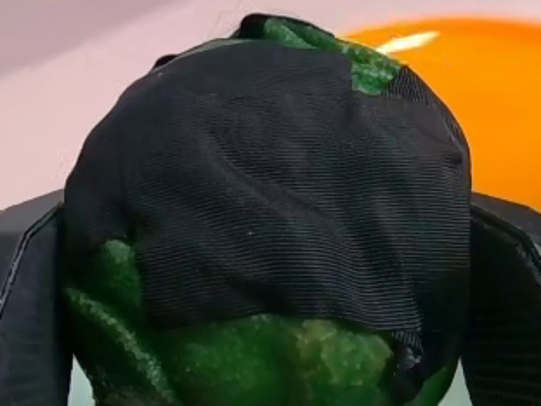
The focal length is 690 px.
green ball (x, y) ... (266, 273)
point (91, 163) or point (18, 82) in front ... point (91, 163)
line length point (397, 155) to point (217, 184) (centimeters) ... 2
